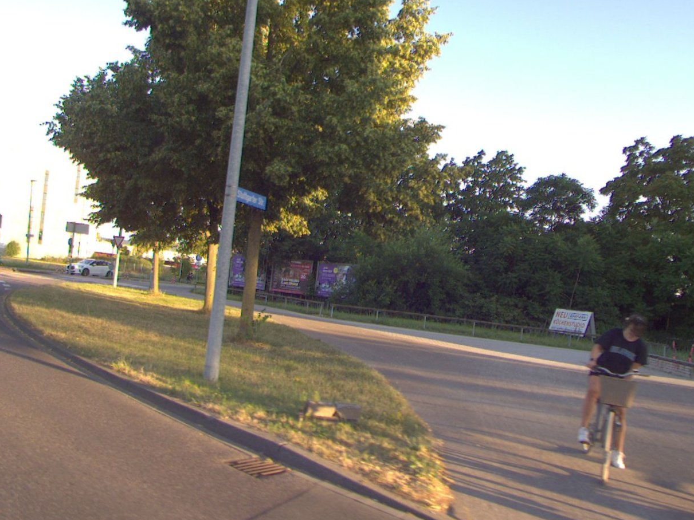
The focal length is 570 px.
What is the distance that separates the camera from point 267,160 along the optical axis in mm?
11522

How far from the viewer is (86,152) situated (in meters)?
12.9

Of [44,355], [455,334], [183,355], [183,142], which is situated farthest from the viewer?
[455,334]

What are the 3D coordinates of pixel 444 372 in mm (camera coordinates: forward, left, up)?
(12886, -2270, -2508)

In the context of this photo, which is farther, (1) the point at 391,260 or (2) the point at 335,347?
(1) the point at 391,260

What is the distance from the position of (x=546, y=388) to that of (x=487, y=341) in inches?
568

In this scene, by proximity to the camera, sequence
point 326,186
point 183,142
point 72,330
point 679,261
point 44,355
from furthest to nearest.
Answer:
point 679,261, point 326,186, point 183,142, point 72,330, point 44,355

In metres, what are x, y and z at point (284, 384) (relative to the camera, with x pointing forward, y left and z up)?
(8.59, 0.95, -1.84)

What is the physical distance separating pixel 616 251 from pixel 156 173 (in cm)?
3683

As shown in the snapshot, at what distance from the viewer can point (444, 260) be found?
3766cm

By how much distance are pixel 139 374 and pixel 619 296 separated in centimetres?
3925

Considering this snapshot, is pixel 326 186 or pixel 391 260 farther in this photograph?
pixel 391 260

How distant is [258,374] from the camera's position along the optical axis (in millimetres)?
9508

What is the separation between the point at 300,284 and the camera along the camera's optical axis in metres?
45.4

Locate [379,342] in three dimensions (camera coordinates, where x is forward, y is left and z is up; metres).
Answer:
(18.87, -1.09, -2.66)

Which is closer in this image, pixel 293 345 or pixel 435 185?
pixel 435 185

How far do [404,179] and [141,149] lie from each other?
229 inches

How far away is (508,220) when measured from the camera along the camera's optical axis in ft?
142

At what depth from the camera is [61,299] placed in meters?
19.5

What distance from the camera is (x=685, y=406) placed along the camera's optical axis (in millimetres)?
11257

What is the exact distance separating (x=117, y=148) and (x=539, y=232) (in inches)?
1359

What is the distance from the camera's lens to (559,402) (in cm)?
1016

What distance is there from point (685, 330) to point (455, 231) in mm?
17989
